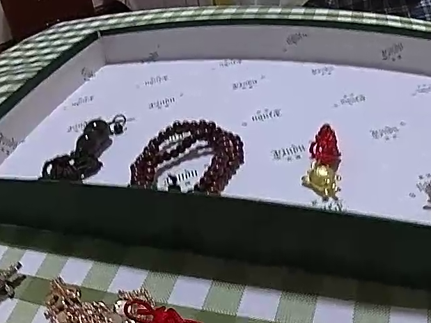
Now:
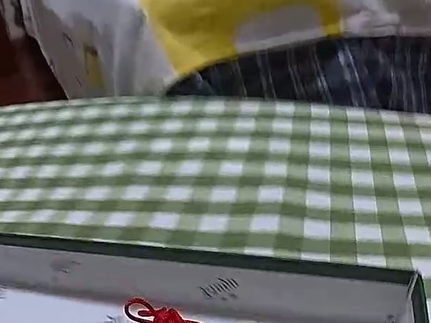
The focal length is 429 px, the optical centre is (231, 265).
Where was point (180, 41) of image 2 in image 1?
out of view
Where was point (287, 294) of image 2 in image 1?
[428, 56]
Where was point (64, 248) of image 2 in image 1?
[299, 26]
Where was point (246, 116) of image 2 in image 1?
[368, 18]
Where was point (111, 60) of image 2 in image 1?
out of view
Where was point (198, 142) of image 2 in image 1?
hidden
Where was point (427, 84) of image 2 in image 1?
out of view
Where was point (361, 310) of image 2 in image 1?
out of view
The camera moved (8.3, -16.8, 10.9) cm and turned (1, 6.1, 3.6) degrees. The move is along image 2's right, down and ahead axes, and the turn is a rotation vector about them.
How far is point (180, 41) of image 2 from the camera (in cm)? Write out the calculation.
In image 1: out of view, so can't triangulate
Depth by eye ≈ 35.2 cm
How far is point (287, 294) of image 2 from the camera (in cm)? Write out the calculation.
In image 1: (428, 56)
Lens distortion: too large to triangulate
Depth by eye ≈ 16.9 cm
